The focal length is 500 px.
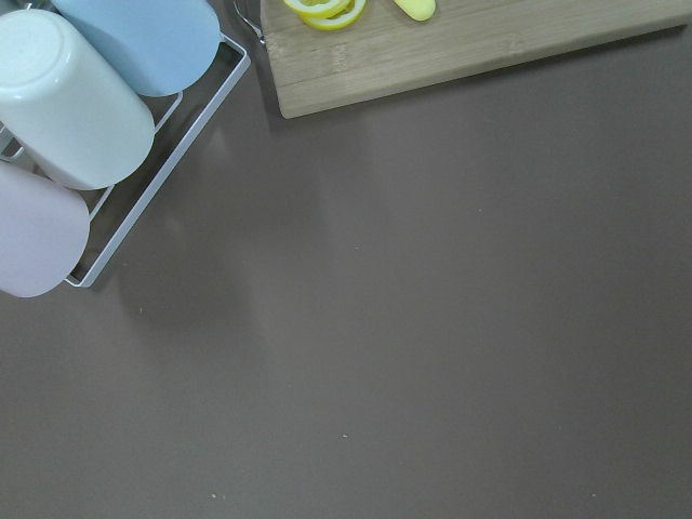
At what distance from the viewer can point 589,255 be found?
38.3 cm

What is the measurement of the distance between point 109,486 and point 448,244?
1.059 ft

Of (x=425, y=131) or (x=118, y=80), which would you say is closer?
(x=118, y=80)

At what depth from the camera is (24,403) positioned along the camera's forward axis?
398 mm

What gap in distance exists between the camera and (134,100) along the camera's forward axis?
0.311 m

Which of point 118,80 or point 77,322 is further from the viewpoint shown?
point 77,322

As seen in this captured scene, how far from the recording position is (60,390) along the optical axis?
39.8cm

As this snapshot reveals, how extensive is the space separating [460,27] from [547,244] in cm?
18.0

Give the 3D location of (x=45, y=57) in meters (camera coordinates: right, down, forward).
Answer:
(-0.149, -0.102, 0.249)

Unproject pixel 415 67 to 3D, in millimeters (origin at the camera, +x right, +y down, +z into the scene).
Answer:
(53, -149, 385)

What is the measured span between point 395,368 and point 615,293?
0.176 m

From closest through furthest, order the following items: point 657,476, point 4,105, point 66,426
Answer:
1. point 4,105
2. point 657,476
3. point 66,426

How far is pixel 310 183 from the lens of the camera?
39.9 cm

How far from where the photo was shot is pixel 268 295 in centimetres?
39.4

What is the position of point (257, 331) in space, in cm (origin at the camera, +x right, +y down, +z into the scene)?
(-6.9, 5.4, 39.3)

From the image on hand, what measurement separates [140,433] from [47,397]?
81mm

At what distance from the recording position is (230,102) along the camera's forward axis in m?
0.408

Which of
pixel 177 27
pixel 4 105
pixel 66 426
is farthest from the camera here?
pixel 66 426

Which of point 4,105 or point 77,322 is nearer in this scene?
point 4,105

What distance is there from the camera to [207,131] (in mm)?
408

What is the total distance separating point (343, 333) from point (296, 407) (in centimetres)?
6.7

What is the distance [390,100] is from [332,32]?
6.8 cm

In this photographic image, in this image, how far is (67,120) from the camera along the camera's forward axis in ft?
0.880
